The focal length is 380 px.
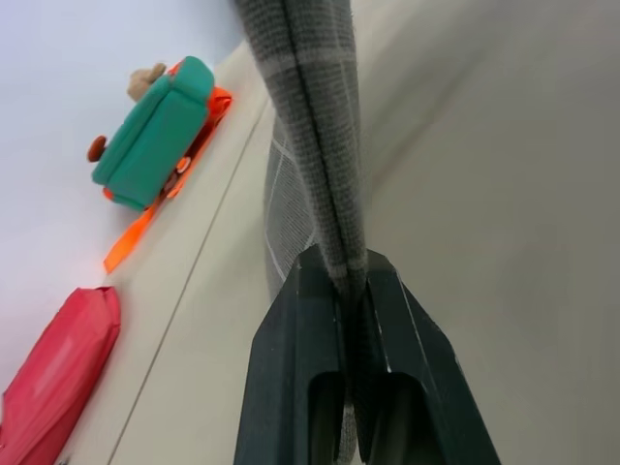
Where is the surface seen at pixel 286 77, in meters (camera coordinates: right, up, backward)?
(-0.003, 0.024, -0.058)

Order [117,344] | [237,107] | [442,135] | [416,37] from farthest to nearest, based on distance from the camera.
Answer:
[237,107]
[117,344]
[416,37]
[442,135]

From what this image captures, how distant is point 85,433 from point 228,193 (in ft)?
0.841

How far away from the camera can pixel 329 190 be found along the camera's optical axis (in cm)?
6.1

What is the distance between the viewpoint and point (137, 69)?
0.734 metres

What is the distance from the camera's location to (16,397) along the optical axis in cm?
47.2

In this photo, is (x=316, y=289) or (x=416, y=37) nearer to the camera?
(x=316, y=289)

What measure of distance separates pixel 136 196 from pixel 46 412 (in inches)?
12.05

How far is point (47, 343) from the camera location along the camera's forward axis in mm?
504

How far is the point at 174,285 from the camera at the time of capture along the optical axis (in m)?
0.362

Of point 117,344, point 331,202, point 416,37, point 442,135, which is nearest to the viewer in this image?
point 331,202

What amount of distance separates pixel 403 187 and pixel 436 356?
11.6 centimetres

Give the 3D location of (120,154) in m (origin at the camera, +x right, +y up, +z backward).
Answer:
(-0.260, 0.116, -0.536)

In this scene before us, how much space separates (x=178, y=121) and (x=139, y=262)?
0.201 metres

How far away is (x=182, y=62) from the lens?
0.541 m

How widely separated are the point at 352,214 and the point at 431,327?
0.024 metres

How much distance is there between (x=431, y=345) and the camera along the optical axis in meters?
0.062

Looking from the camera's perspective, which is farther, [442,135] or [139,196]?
[139,196]

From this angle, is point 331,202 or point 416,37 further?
point 416,37

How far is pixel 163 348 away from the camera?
1.004 feet

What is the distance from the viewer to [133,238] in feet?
1.958

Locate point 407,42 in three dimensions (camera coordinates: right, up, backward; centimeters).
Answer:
(6.4, 12.3, -23.8)

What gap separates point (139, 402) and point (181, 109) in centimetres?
38.5
